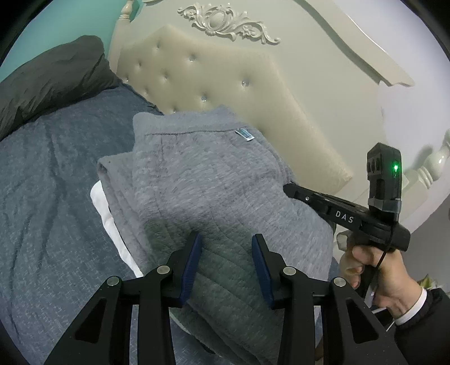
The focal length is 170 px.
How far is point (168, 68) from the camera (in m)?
0.451
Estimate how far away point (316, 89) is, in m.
0.297
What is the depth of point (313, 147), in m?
0.360
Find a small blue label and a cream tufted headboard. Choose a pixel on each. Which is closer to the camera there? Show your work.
Small blue label: at (245, 135), depth ≈ 21.3 cm
Cream tufted headboard: at (214, 84), depth ≈ 41.0 cm
Compare the depths: 21.3 < 41.0
Closer: small blue label
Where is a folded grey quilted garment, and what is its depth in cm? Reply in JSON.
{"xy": [208, 180], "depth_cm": 16.3}
